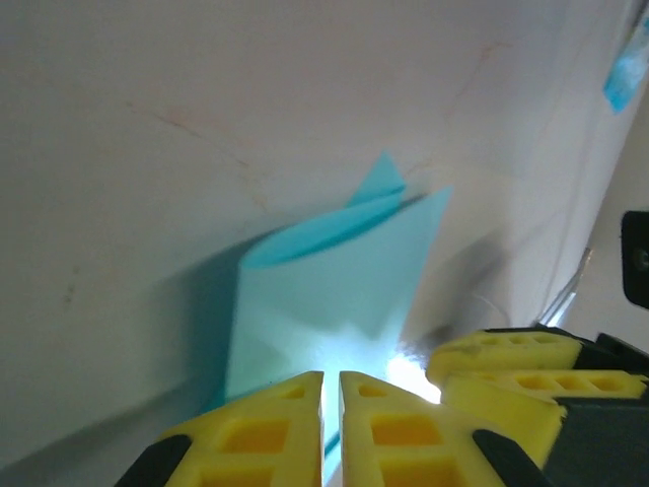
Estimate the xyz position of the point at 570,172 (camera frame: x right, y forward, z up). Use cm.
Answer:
(19.1, 30.8, 5.4)

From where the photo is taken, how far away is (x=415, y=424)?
71 mm

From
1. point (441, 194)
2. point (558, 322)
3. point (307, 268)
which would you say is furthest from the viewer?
point (558, 322)

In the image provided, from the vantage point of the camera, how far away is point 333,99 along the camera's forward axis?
0.315 feet

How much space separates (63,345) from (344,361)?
9.4cm

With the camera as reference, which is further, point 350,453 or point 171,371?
point 171,371

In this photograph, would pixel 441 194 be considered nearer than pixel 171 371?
No

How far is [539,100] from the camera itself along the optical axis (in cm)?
20.2

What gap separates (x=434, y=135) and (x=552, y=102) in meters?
0.12

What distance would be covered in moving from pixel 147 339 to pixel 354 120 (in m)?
0.07

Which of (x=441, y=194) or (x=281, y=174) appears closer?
(x=281, y=174)

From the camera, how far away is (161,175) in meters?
0.07

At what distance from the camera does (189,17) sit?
66mm

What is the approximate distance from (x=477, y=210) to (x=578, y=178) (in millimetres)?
209

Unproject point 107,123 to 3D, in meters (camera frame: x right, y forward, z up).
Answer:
(-0.034, 0.062, 0.019)

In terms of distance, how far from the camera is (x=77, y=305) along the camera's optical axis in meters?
0.07

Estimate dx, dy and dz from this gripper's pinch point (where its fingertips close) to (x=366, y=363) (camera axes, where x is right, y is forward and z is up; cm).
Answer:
(1.5, 6.4, -1.3)

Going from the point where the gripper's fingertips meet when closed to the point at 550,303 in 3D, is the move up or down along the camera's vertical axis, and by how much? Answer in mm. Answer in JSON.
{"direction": "down", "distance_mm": 37}

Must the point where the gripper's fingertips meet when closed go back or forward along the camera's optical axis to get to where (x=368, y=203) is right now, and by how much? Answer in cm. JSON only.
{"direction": "forward", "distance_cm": 2.9}

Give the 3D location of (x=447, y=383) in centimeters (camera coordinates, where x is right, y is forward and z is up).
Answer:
(4.5, 14.5, -5.1)

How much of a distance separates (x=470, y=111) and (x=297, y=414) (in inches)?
5.01

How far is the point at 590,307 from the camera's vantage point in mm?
612

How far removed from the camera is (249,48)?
2.97 inches

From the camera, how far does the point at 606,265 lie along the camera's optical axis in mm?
574

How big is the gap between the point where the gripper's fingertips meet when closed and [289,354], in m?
0.03

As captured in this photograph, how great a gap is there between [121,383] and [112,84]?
0.06m

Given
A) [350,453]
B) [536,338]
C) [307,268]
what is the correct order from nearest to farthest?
[350,453] → [307,268] → [536,338]
